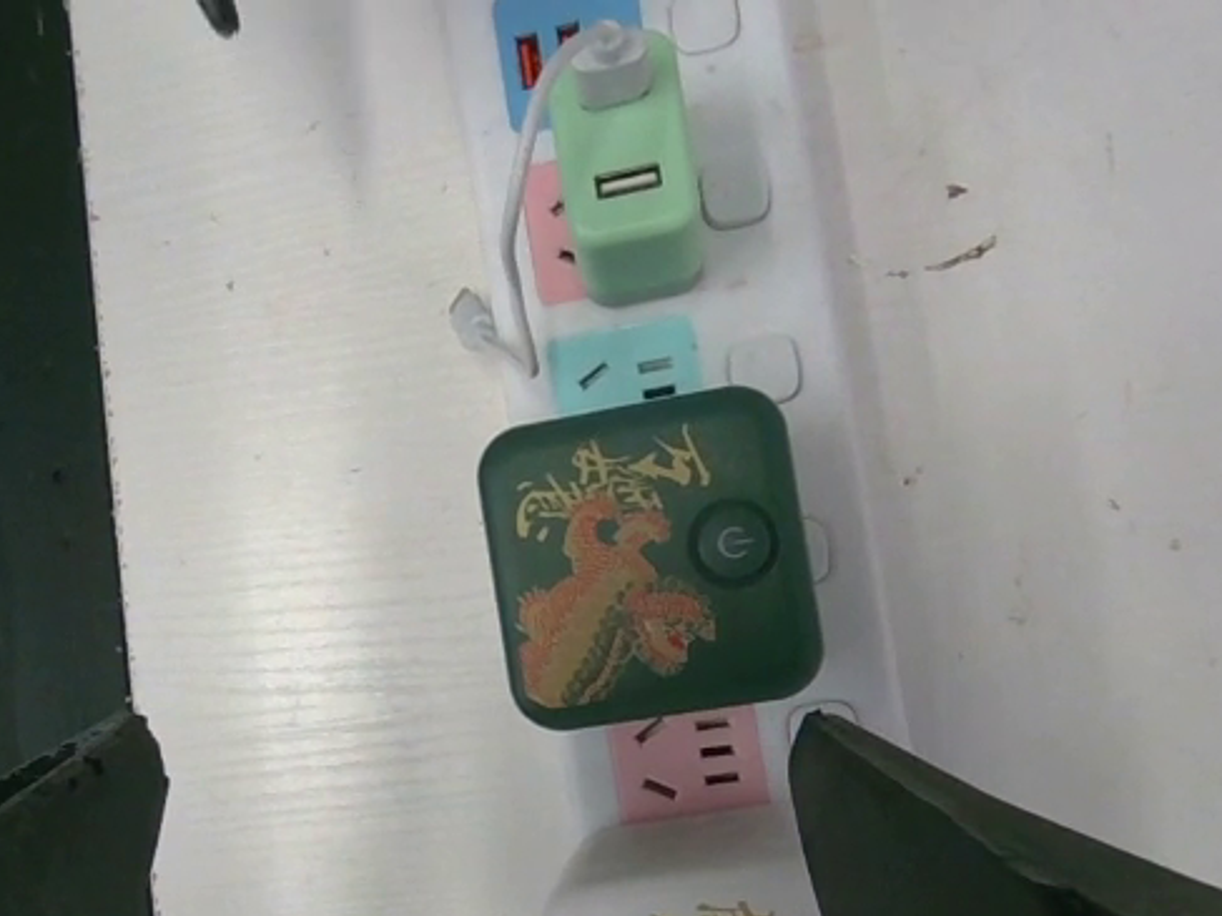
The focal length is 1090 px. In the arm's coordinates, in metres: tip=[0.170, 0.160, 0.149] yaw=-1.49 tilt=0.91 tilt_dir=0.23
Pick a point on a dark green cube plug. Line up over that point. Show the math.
Dark green cube plug: pixel (638, 495)
Spot straight below the gripper: (525, 717)
Error right in the image ~ 0.020 m
Error up in the image ~ 0.038 m
Image right, in the arm's axes = (cos(yaw), sin(yaw)) = (cos(-1.49), sin(-1.49)) = (0.081, -0.997)
Image up, in the arm's axes = (-sin(yaw), cos(yaw)) = (0.997, 0.081)
Move = error right * image right + error up * image up = 0.020 * (0.081, -0.997) + 0.038 * (0.997, 0.081) = (0.040, -0.017) m
New position = tip + move = (0.170, 0.160) + (0.040, -0.017) = (0.210, 0.143) m
Distance to move = sqrt(0.040**2 + (-0.017)**2) = 0.043 m
Lined up already (within 0.02 m)? 0.043 >= 0.02, so no
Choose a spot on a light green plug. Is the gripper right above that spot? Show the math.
Light green plug: pixel (631, 186)
Spot straight below the gripper: (525, 717)
Error right in the image ~ 0.018 m
Error up in the image ~ 0.099 m
Image right, in the arm's axes = (cos(yaw), sin(yaw)) = (cos(-1.49), sin(-1.49)) = (0.081, -0.997)
Image up, in the arm's axes = (-sin(yaw), cos(yaw)) = (0.997, 0.081)
Move = error right * image right + error up * image up = 0.018 * (0.081, -0.997) + 0.099 * (0.997, 0.081) = (0.100, -0.010) m
New position = tip + move = (0.170, 0.160) + (0.100, -0.010) = (0.270, 0.150) m
Distance to move = sqrt(0.100**2 + (-0.010)**2) = 0.100 m
Lined up (within 0.02 m)? 0.100 >= 0.02, so no
